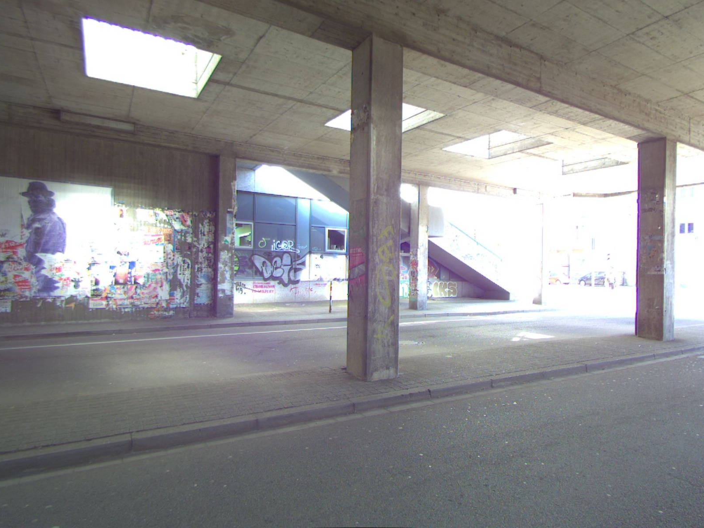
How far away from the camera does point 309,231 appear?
17.7m

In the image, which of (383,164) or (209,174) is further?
(209,174)

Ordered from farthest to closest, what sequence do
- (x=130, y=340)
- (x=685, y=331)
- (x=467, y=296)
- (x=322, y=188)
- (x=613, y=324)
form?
(x=467, y=296)
(x=322, y=188)
(x=613, y=324)
(x=685, y=331)
(x=130, y=340)

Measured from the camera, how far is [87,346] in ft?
26.4

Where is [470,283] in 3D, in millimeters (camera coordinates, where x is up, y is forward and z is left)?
(-948, 22188, -6129)

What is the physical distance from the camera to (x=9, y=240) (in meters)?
10.3

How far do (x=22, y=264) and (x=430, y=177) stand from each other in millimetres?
12471

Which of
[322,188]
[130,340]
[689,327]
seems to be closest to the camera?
[130,340]

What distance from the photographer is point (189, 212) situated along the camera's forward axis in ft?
40.0

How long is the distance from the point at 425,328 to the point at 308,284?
8219 mm

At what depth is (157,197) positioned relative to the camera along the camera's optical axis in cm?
1179

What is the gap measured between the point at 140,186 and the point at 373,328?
29.5 ft

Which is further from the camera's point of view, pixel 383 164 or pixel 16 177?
pixel 16 177

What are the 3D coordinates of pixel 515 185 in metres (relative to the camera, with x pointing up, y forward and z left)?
(3.26, 18.37, -7.02)

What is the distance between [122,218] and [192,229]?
1.70m

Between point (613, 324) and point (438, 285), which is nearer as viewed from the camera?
point (613, 324)

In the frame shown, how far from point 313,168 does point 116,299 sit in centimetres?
677

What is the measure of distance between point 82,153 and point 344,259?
8881 mm

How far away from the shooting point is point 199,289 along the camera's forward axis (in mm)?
12360

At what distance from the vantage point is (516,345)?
7.56 metres

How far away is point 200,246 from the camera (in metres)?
12.3

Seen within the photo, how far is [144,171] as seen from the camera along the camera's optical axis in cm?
1165

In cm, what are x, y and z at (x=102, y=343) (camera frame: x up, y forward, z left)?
(-143, 821, 463)
